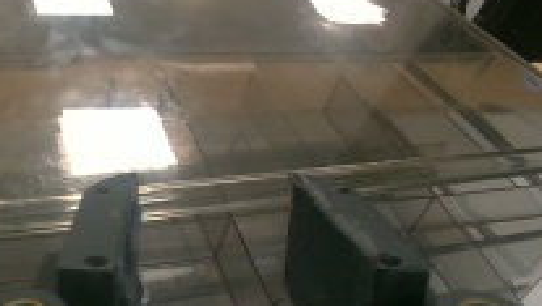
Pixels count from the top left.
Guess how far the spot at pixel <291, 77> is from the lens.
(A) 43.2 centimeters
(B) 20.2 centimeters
B

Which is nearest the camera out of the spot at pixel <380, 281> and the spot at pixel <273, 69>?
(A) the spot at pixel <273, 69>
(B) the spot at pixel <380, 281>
B

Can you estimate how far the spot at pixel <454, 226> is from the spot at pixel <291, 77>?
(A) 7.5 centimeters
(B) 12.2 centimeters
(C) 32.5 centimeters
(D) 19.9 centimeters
A

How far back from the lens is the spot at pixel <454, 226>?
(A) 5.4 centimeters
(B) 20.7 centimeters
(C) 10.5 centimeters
B

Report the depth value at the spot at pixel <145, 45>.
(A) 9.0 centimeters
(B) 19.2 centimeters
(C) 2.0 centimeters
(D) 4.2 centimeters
B

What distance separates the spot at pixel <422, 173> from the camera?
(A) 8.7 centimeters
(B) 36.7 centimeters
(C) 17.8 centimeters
C

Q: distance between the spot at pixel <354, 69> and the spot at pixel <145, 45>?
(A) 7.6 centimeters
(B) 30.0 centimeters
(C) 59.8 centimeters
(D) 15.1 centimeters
A

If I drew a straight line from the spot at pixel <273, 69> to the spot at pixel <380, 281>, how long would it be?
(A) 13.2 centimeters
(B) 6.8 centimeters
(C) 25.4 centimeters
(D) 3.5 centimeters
A

